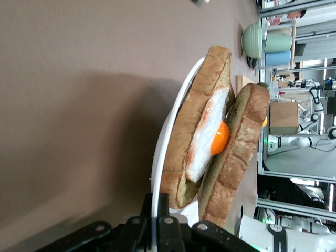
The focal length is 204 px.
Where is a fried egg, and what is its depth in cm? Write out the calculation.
Position in the image: (219, 138)
Opposite edges: (193, 181), (229, 89)
Apparent span = sqrt((229 - 193)^2 + (181 - 89)^2) = 99 px
Physical span ≈ 8.7 cm
Depth = focal length * physical span / apparent span = 204 * 8.7 / 99 = 17.9 cm
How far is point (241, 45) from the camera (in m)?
0.682
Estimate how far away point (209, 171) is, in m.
0.187
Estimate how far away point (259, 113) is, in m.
0.168
